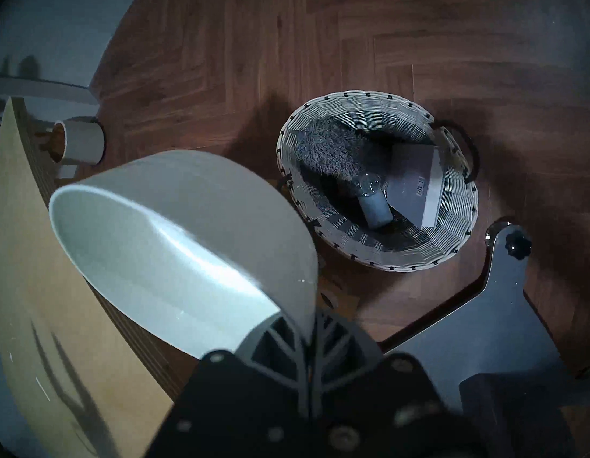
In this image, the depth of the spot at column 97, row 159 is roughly 124 centimeters.
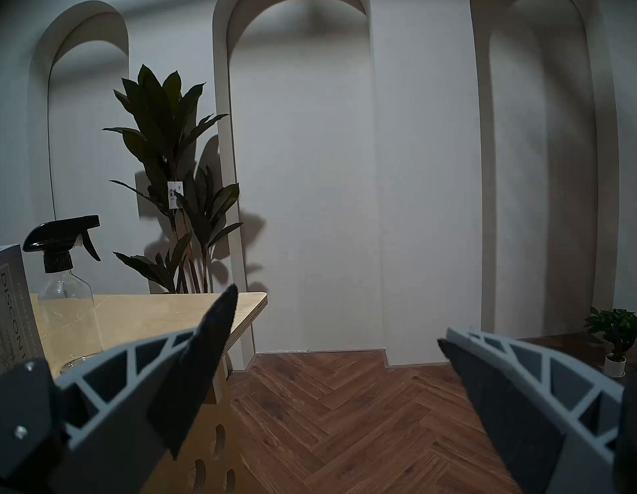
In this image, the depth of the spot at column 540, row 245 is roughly 169 centimeters.
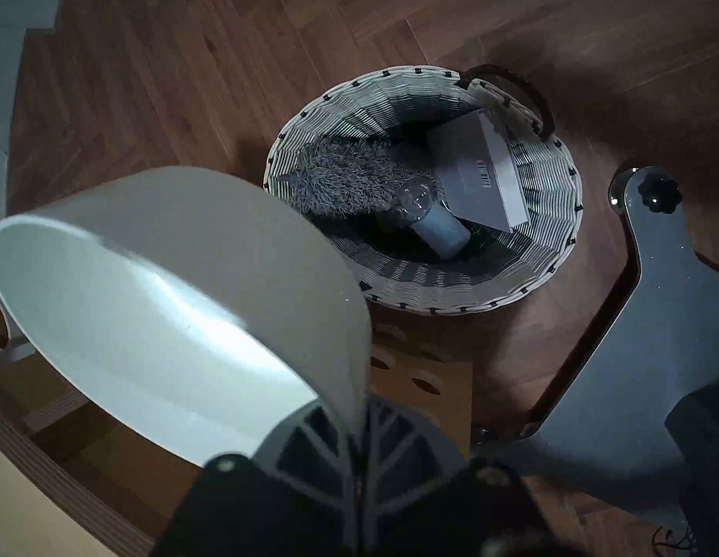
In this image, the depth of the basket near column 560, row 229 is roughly 47 centimeters.
